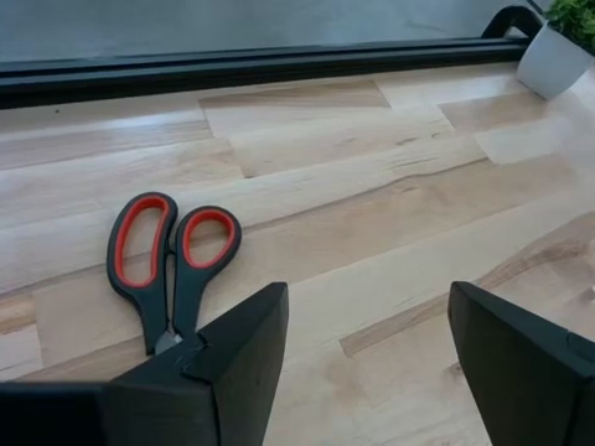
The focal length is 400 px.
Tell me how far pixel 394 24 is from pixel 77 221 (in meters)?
0.44

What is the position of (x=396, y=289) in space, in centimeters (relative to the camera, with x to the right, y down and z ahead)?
(6.9, 4.6, 27.4)

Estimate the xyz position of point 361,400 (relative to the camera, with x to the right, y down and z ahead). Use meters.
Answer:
(0.037, 0.103, 0.229)

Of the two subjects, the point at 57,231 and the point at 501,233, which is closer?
the point at 57,231

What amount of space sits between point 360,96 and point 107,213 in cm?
24.4

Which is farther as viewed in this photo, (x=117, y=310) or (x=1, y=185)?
(x=1, y=185)

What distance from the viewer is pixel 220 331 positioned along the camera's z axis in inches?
2.99

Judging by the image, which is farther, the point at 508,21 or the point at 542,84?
the point at 508,21

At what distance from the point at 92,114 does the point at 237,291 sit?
171 mm

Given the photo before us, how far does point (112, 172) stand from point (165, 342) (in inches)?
4.93

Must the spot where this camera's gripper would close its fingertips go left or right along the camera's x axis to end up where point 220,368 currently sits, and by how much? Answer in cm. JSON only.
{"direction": "left", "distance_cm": 3.2}

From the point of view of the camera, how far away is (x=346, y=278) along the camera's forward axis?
0.891 feet

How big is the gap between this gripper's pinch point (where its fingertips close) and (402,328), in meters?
0.17

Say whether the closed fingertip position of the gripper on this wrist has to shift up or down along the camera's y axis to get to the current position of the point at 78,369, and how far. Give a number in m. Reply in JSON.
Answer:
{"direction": "down", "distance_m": 0.054}

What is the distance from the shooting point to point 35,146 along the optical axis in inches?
10.94

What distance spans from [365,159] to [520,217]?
148 millimetres

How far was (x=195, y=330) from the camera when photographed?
22.8 centimetres

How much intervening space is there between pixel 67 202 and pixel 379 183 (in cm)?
22.0

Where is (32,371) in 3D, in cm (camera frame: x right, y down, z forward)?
(-12.9, 7.3, 20.7)

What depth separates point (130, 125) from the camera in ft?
1.00

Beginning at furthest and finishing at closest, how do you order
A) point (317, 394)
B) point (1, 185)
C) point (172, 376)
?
1. point (1, 185)
2. point (317, 394)
3. point (172, 376)

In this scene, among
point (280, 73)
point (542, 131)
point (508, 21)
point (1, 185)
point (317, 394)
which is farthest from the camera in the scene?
point (508, 21)

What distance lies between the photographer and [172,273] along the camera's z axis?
0.25 meters

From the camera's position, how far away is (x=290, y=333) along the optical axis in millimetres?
243

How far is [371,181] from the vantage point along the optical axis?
0.33 metres

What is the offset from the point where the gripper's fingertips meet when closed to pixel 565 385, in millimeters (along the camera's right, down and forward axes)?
(21, 5, -50)

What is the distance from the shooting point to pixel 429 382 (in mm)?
243
